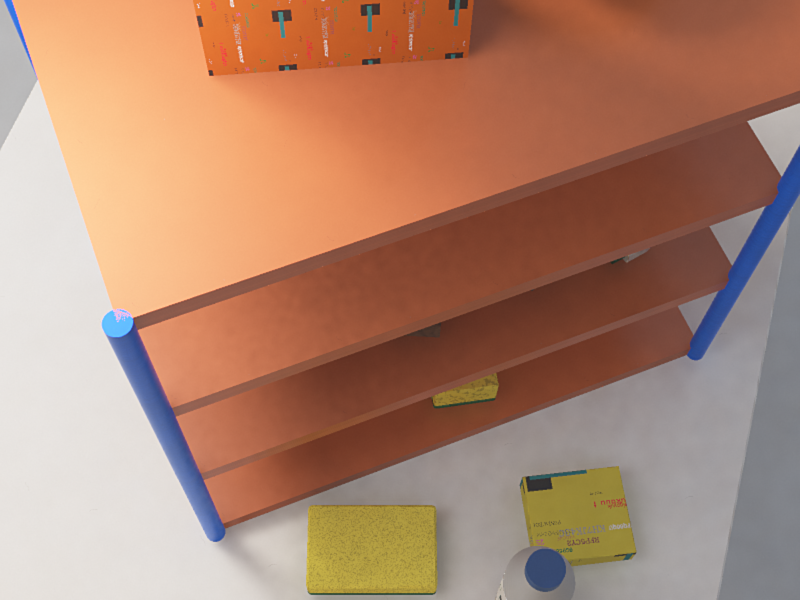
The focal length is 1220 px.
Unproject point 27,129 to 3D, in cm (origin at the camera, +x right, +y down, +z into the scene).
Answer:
(-37.9, -17.3, 123.9)

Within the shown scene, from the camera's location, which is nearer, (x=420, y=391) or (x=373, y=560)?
(x=420, y=391)

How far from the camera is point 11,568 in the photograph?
1044mm

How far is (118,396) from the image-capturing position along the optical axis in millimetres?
1114

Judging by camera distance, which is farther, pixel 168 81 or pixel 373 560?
pixel 373 560

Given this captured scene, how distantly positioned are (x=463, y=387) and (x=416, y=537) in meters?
0.136

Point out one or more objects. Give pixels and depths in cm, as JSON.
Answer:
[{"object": "bottle", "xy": [537, 576], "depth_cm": 91.1}]

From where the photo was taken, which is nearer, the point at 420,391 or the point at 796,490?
the point at 420,391

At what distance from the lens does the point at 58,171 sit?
1.218 meters

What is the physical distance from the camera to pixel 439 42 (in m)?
0.733

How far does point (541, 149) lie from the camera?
28.43 inches

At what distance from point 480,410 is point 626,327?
16.1 centimetres

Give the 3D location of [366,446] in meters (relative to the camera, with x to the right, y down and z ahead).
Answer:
(-0.030, 0.130, 1.079)

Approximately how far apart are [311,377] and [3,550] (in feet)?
1.074

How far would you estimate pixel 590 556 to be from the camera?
3.375 ft

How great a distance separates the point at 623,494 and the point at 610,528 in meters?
0.033

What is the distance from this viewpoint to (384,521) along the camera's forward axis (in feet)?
3.405

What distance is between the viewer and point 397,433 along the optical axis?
3.557 feet
